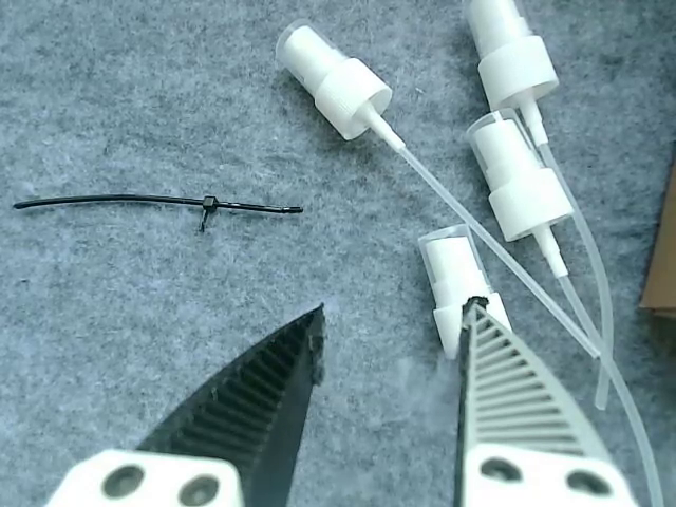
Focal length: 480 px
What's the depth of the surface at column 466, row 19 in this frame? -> 17.9 cm
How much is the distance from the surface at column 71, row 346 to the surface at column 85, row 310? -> 1.4 cm
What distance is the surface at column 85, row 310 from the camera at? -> 17.7 cm
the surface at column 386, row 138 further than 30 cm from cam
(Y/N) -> N
